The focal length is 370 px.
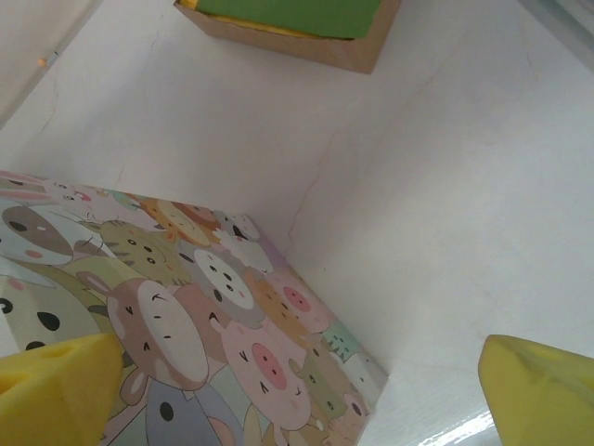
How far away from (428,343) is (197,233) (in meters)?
0.208

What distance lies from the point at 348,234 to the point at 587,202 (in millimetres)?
181

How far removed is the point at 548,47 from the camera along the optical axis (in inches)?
11.00

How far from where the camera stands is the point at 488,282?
0.288 meters

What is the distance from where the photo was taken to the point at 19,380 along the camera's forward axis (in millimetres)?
71

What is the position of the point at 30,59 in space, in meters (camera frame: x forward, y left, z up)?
(0.542, 0.398, 0.246)

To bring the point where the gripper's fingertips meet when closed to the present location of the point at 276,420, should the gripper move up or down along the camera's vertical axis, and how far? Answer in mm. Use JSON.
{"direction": "down", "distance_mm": 55}

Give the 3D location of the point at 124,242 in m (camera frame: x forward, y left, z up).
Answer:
(0.181, 0.085, -0.010)

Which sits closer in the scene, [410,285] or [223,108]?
[410,285]

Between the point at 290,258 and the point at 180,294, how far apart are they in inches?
7.29

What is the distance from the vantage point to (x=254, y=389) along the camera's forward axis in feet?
0.548

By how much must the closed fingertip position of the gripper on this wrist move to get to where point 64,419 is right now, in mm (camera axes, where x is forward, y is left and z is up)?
(-20, 49, -6)

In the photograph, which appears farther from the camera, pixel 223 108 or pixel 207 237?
pixel 223 108

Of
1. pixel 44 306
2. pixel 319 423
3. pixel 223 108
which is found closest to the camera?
pixel 44 306

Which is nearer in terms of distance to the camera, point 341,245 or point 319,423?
point 319,423

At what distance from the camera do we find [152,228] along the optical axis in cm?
21.8

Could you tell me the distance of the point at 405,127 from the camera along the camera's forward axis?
0.320m

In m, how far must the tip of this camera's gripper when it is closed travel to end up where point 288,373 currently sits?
0.118

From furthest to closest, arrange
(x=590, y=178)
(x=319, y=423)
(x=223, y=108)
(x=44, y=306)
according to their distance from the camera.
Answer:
(x=223, y=108) → (x=590, y=178) → (x=319, y=423) → (x=44, y=306)

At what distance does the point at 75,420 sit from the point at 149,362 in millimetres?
53

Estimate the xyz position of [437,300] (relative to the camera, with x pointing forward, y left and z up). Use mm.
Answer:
(302, -118, -64)

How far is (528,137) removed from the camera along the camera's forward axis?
282 mm

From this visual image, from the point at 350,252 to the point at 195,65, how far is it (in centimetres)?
27.8

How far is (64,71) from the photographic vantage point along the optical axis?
51.1 cm

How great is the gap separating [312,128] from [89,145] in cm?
31.7

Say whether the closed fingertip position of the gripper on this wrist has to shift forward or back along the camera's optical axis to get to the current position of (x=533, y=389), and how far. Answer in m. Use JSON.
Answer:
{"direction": "back", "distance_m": 0.020}

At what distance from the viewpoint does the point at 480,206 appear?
0.293m
